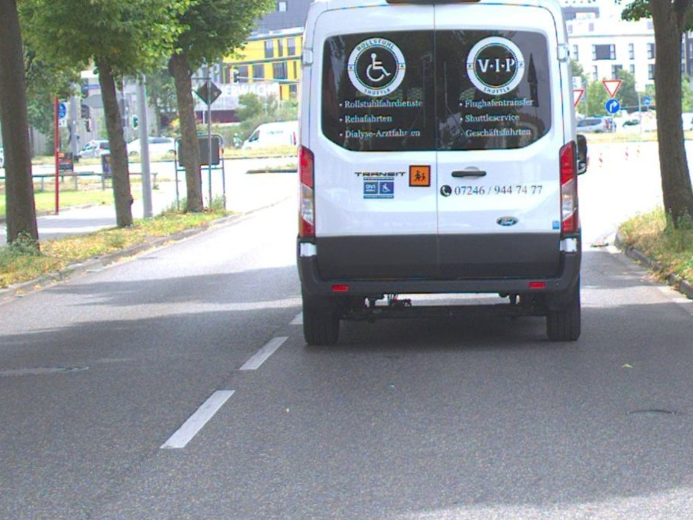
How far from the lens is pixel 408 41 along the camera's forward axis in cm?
1759

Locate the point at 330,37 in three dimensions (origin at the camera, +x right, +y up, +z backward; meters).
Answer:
(-0.11, 1.49, -17.76)

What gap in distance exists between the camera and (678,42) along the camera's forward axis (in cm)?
3275

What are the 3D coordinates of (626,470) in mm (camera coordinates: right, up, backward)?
(1282, -956, -12061)

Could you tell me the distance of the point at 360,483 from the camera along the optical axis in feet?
38.4

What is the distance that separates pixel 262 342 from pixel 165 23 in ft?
78.6

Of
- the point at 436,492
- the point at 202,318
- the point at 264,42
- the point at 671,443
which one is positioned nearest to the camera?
the point at 436,492

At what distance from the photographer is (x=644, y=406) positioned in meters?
14.9

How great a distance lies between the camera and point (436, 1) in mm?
17592

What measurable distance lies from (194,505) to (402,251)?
6.67 metres

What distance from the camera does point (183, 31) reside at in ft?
147

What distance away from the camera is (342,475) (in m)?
12.0

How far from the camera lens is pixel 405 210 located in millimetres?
17614

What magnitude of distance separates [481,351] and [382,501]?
26.2 ft

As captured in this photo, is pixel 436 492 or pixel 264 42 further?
pixel 264 42

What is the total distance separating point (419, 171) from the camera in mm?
17630

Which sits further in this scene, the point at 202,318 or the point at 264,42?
the point at 264,42

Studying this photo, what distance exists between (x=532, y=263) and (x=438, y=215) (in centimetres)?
71

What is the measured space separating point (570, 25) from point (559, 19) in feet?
0.28

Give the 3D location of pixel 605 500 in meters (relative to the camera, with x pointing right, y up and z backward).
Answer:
(1.08, -1.00, -11.00)

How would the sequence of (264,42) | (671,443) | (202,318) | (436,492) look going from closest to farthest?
(436,492) → (671,443) → (202,318) → (264,42)

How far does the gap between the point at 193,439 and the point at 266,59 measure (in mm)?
42067
